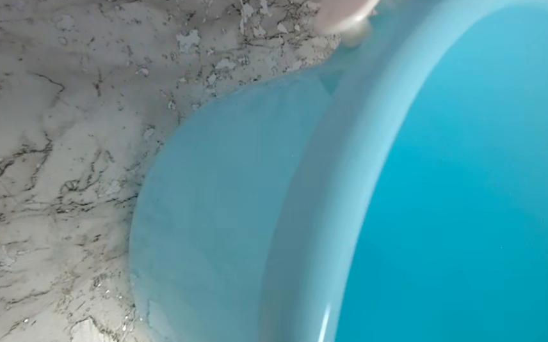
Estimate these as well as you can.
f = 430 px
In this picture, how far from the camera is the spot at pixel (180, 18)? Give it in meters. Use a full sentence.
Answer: The spot at pixel (180, 18) lies at roughly 0.247 m from the camera.
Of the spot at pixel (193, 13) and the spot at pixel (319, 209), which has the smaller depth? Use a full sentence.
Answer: In the depth comparison of the spot at pixel (193, 13) and the spot at pixel (319, 209), the closer one is the spot at pixel (319, 209).
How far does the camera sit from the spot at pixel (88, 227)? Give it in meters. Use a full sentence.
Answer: Measured from the camera, the spot at pixel (88, 227) is 0.227 m away.
